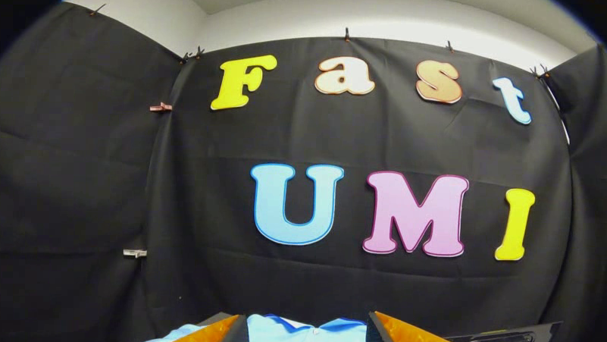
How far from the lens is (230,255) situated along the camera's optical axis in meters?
0.854

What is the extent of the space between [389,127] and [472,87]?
487 millimetres

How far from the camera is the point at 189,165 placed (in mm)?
984

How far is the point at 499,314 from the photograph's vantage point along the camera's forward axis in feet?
1.917

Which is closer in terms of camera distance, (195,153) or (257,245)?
(257,245)

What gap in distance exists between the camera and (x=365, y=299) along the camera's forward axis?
2.394 feet

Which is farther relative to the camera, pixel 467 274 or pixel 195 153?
pixel 195 153

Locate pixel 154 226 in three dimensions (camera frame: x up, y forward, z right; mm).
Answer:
(-236, 889, -629)

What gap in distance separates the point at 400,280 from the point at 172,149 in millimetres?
1128

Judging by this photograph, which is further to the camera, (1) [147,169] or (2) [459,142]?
(1) [147,169]

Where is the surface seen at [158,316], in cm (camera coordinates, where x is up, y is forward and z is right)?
(-68.2, 76.1, -65.4)

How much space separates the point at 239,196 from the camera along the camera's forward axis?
90.5 centimetres

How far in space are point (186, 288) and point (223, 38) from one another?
150.8 centimetres

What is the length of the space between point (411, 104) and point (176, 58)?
120.4 cm

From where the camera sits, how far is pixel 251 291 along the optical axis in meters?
0.805

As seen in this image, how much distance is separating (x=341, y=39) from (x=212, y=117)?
72.6cm

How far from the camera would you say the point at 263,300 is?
788mm

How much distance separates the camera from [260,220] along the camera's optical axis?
86.5cm

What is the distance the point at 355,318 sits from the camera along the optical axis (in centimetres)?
71.4

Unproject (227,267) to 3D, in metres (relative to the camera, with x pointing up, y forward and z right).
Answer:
(-0.407, 0.844, -0.294)

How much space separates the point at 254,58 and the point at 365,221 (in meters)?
0.981
